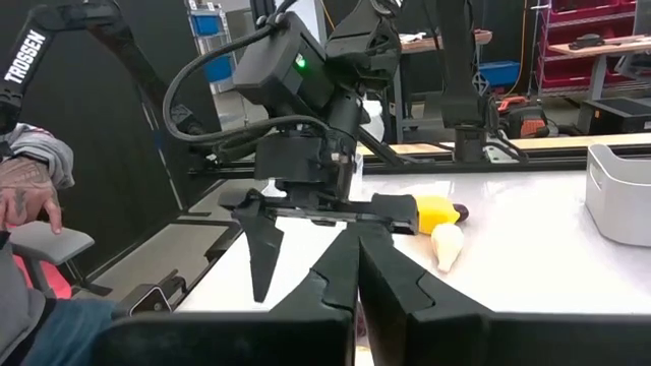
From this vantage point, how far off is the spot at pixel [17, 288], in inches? Approximately 23.8 in.
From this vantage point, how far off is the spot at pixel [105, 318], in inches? Approximately 28.2 in.
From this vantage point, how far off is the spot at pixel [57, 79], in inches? Approximately 69.6 in.
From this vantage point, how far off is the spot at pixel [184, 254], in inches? Approximately 80.4 in.
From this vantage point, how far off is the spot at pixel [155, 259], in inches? Approximately 80.3 in.
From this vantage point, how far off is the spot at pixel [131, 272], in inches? Approximately 76.3 in.
